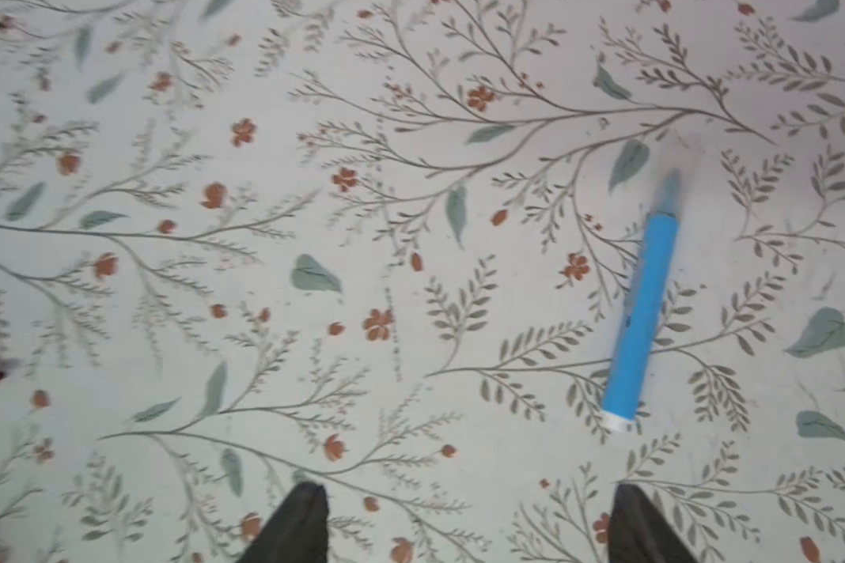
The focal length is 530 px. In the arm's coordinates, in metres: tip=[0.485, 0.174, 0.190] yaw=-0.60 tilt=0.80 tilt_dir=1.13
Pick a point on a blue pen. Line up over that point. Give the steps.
Blue pen: at (642, 316)
Going straight down, the gripper lands at: (520, 441)
Error right in the image ≈ 0.061 m
Error up in the image ≈ 0.053 m
Image right, in the arm's axes = (cos(yaw), sin(yaw)) = (cos(-0.60), sin(-0.60)) = (0.825, -0.565)
Image up, in the arm's axes = (-sin(yaw), cos(yaw)) = (0.565, 0.825)
Move = error right × image right + error up × image up = 0.061 × (0.825, -0.565) + 0.053 × (0.565, 0.825) = (0.080, 0.009) m
Target = tip + move = (0.485, 0.174) + (0.080, 0.009) = (0.565, 0.183) m
Length of the move = √(0.080² + 0.009²) = 0.081 m
Lined up before the move (within 0.02 m)? 0.081 ≥ 0.02, so no
